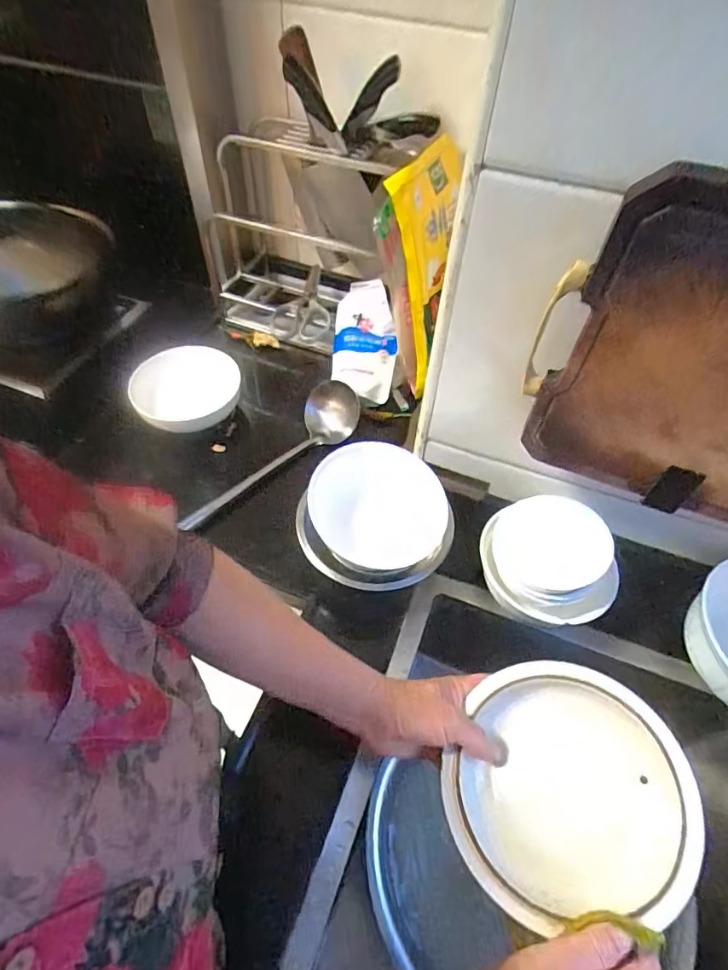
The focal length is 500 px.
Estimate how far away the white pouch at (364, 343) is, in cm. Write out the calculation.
Edges: (373, 279), (365, 406)
Physical size ≈ 19.1 cm
Apparent size = √((373 - 365)² + (406 - 279)²) = 127 px
Distance = focal length × physical size / apparent size = 500 × 19.1 / 127 = 75.2 cm
